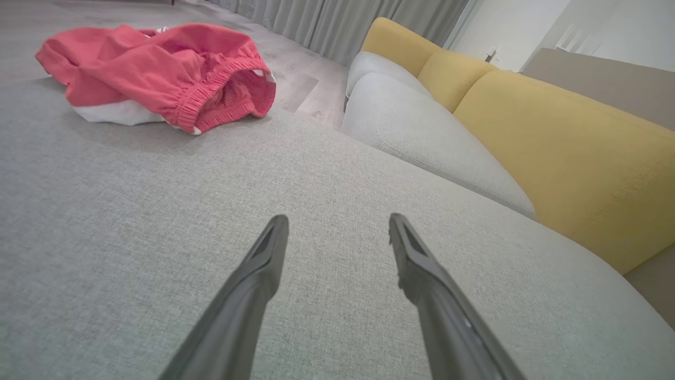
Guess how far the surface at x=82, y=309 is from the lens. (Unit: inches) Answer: Approximately 5.0 in
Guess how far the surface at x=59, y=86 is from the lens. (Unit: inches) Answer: Approximately 9.8 in
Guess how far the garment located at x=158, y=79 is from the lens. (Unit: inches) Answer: Approximately 8.7 in
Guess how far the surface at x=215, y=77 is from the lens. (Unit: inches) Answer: Approximately 11.0 in
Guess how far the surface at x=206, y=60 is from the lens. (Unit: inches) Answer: Approximately 11.3 in
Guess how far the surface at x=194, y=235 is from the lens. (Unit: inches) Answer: Approximately 7.0 in
